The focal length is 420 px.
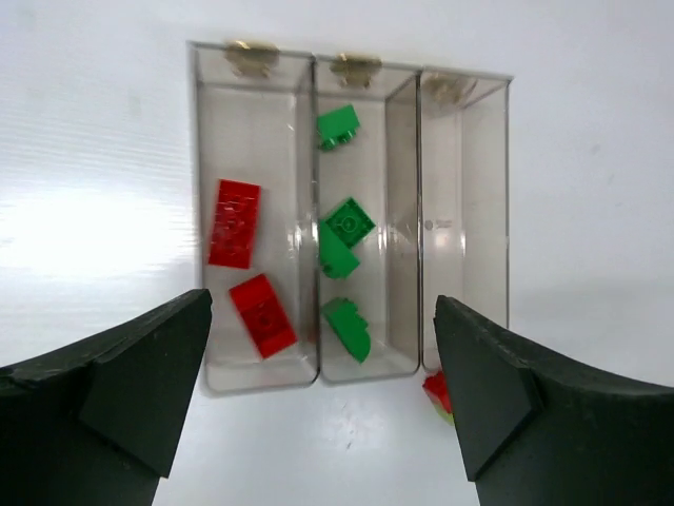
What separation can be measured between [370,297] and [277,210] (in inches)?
4.29

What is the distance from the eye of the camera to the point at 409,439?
376 millimetres

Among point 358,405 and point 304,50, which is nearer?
point 304,50

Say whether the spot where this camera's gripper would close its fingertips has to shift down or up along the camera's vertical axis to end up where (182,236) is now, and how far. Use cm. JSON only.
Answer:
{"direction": "up", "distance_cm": 3.2}

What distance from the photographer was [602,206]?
431 mm

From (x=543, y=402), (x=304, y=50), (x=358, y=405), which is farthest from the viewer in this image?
(x=358, y=405)

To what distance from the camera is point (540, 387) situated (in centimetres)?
7.4

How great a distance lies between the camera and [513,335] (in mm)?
100

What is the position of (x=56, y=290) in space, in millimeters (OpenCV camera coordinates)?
(-202, 24, 294)

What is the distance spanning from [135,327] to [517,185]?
0.38 meters

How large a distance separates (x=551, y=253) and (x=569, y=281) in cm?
3.7

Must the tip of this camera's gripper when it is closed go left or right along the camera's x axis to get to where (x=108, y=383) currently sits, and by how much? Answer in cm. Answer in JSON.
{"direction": "left", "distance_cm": 4.1}

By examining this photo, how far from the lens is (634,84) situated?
0.44 metres

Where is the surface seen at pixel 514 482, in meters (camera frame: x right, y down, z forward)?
(0.036, 0.046, 0.083)

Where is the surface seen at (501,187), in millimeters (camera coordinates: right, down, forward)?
(159, -67, 397)

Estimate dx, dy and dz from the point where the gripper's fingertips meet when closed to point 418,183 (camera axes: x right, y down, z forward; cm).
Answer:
(6.8, -7.2, 16.7)

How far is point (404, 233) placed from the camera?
345 mm

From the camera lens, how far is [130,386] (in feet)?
0.31

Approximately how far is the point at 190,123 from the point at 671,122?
509mm

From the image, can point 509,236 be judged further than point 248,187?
Yes

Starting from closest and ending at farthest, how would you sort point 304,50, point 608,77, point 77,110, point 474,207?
1. point 77,110
2. point 304,50
3. point 474,207
4. point 608,77

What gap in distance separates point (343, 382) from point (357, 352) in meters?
0.04

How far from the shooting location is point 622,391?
0.201ft

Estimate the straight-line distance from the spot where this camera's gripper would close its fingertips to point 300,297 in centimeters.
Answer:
19.6

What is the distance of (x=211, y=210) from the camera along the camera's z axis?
1.053ft

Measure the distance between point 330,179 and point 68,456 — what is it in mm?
295

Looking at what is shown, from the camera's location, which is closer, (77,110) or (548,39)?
(77,110)
